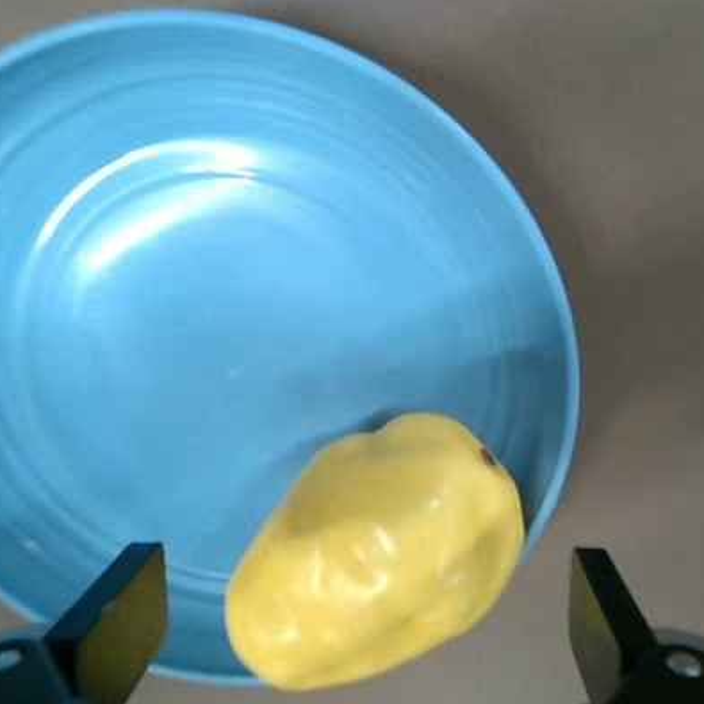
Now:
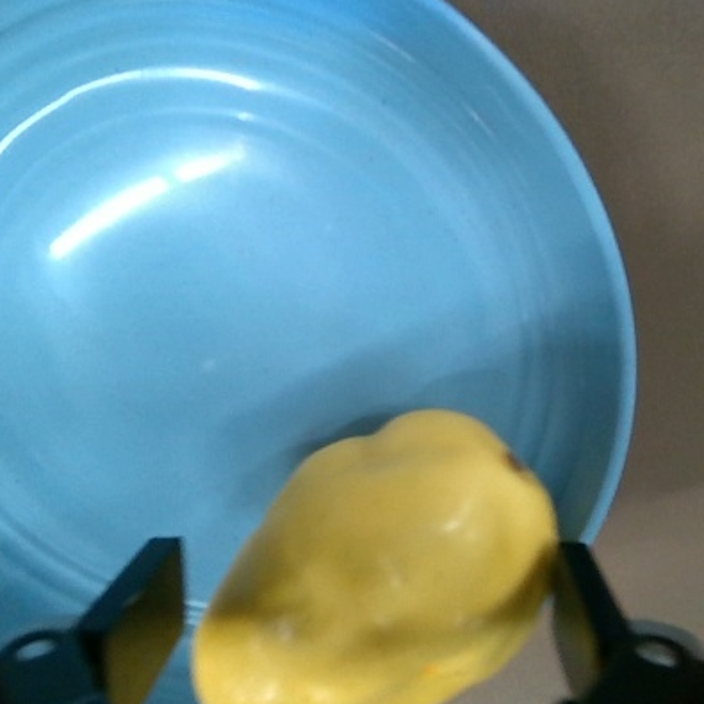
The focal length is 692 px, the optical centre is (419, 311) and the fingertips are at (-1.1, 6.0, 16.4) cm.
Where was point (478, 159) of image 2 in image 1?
[454, 212]
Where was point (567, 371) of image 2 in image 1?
[527, 380]
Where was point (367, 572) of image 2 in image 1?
[366, 538]
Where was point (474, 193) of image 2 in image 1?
[453, 239]
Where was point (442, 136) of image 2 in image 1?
[427, 193]
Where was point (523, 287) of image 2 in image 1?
[491, 314]
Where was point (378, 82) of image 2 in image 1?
[373, 149]
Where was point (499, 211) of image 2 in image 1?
[472, 252]
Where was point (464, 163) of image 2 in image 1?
[443, 214]
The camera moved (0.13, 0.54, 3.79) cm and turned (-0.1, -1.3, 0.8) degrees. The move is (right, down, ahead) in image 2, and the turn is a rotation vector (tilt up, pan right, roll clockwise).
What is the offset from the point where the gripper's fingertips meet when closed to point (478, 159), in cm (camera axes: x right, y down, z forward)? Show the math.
In image 1: (454, 212)
Lens distortion: small
Corrected for the turn = (454, 212) rotated by (0.1, 1.3, -0.8) degrees = (468, 210)
Disparity in y = 210 - 159 = 51 px
Pixels from centre = 210 - 311 = -101 px
Depth = (focal length · move down - pixels from centre · move ahead) / disparity = (692 · 0.54 - (-101) · 3.79) / 51 = (373.68 - (-382.79)) / 51 = 756.47 / 51 = 14.8 cm
Right of the camera = (x - centre x) · depth / focal length = (478 - 419) · 14.8 / 692 = 1.3 cm
Down from the camera = (y - centre y) · depth / focal length = (159 - 311) · 14.8 / 692 = -3.3 cm
Offset = (right, down, depth) - fingertips = (1.3, -3.3, 14.8) - (-1.1, 6.0, 16.4) = (2.4, -9.3, -1.6) cm
Would the fingertips close on that exact spot? no
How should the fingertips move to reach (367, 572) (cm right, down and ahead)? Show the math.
In image 1: (366, 538)
Lens distortion: small
Corrected for the turn = (366, 538) rotated by (0.1, 1.3, -0.8) degrees = (385, 537)
Disparity in y = 537 - 572 = -35 px
Pixels from centre = 537 - 311 = 226 px
Depth = (focal length · move down - pixels from centre · move ahead) / disparity = (692 · 0.54 - 226 · 3.79) / (-35) = (373.68 - 856.54) / (-35) = -482.86 / (-35) = 13.8 cm
Right of the camera = (x - centre x) · depth / focal length = (367 - 419) · 13.8 / 692 = -1.0 cm
Down from the camera = (y - centre y) · depth / focal length = (572 - 311) · 13.8 / 692 = 5.2 cm
Offset = (right, down, depth) - fingertips = (-1.0, 5.2, 13.8) - (-1.1, 6.0, 16.4) = (0.1, -0.8, -2.6) cm
Would the fingertips close on that exact spot? maybe
